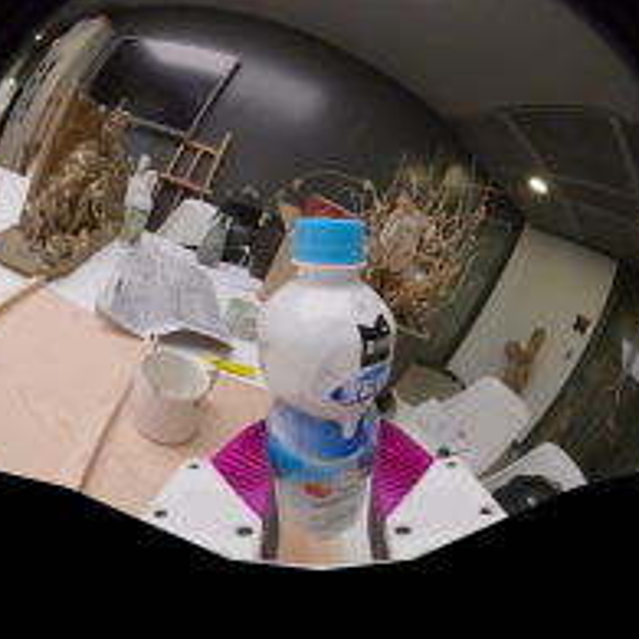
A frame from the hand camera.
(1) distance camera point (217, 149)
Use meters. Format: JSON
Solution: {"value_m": 1.98}
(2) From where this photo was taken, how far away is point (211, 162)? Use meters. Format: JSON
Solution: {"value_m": 2.02}
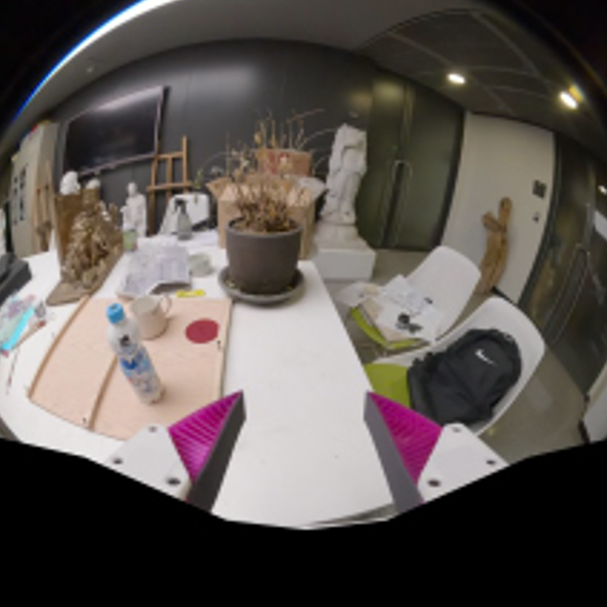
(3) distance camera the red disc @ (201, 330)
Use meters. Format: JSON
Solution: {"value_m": 0.59}
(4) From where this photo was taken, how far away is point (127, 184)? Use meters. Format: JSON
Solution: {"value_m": 2.03}
